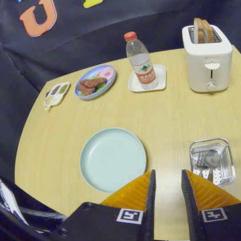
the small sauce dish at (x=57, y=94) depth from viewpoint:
0.696 metres
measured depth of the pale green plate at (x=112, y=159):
0.391 metres
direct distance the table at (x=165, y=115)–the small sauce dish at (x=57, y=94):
0.565 metres
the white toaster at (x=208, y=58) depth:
0.261 metres
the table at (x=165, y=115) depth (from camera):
0.399 metres
